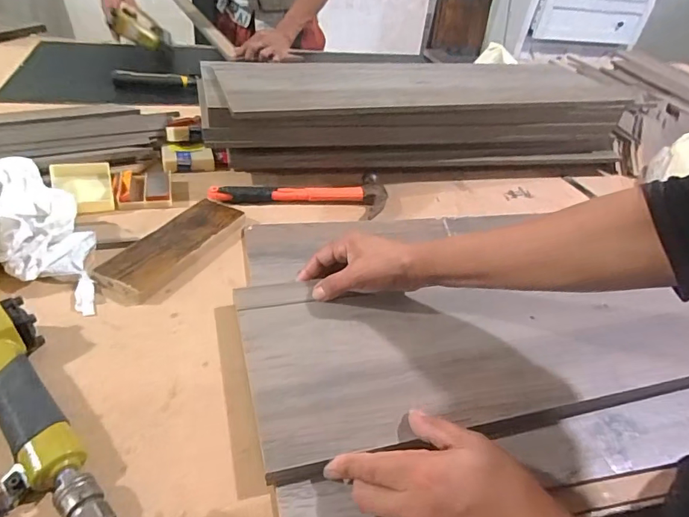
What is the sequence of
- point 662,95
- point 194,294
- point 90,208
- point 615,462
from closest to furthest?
point 615,462, point 194,294, point 90,208, point 662,95

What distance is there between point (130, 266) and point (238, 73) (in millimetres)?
346

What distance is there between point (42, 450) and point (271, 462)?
0.15 metres

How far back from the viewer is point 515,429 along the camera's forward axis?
0.39 m

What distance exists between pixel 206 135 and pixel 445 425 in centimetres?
46.1

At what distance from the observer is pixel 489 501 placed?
27.2 centimetres

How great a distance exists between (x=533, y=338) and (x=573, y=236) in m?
0.13

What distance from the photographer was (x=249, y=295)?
44.5 cm

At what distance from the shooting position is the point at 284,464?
0.32 metres

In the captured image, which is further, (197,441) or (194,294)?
(194,294)

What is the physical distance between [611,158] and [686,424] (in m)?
0.53

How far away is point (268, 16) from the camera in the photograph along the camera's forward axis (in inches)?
49.47

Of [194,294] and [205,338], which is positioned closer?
[205,338]

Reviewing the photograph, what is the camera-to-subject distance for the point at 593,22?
238.5 centimetres

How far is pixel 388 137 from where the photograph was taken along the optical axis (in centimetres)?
67.0

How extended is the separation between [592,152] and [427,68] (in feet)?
1.07

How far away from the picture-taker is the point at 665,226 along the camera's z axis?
13.03 inches

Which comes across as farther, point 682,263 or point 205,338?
point 205,338

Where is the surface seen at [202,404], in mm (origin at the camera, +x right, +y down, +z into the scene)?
(-119, 121, 369)

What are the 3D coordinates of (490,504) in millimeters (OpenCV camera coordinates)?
(87, 146, 272)

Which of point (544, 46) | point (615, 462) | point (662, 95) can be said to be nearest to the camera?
point (615, 462)

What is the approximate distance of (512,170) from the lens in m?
0.78

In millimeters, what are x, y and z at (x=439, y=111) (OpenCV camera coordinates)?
(138, -214, 660)
